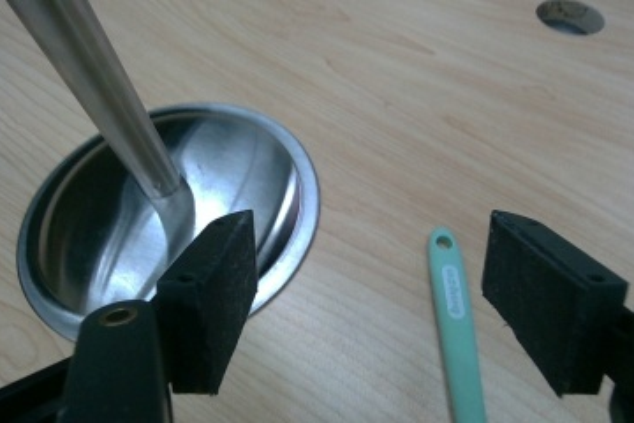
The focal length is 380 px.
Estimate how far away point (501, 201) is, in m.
0.20
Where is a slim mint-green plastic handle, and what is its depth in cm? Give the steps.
Pixel: (455, 318)
Edge pixels: (436, 328), (473, 323)
Size in pixels = √((473 - 436)² + (328 - 323)²) = 37 px
Real size ≈ 1.5 cm
Depth = focal length · real size / size in pixels = 380 · 1.5 / 37 = 15.4 cm
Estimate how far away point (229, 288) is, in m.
0.08
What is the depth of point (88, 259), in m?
0.18
